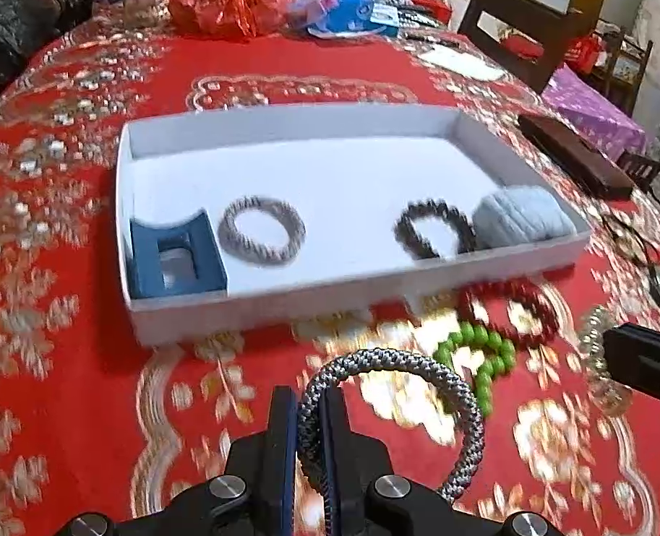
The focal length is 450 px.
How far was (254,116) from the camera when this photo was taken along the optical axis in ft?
1.23

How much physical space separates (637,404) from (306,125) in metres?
0.36

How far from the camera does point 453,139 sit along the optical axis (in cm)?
45.6

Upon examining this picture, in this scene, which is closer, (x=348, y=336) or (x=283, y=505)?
(x=283, y=505)

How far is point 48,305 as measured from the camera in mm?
230

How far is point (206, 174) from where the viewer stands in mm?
343

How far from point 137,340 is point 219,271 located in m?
0.06

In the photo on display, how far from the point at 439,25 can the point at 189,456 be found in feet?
3.55

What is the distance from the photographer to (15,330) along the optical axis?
21.3 cm

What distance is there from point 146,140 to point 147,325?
0.20 meters

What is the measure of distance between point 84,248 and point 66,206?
0.187 ft

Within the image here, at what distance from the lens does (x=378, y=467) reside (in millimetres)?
89

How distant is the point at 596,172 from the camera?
0.44 meters

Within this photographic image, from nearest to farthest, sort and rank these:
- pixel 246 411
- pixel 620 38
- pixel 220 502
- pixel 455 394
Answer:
pixel 220 502
pixel 455 394
pixel 246 411
pixel 620 38

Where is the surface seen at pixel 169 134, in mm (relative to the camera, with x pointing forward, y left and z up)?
(350, 134, 116)

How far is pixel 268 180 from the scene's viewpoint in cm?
34.5

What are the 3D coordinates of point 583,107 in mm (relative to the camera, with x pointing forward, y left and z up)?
(1879, -1274, 817)

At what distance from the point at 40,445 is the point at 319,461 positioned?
0.500 feet

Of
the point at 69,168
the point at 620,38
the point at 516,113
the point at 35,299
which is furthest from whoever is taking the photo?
the point at 620,38

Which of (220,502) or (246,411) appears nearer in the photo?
(220,502)

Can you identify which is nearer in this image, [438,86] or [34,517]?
[34,517]

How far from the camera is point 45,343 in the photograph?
8.32 inches

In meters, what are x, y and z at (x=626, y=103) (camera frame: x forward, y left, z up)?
(2.771, -2.341, 1.324)
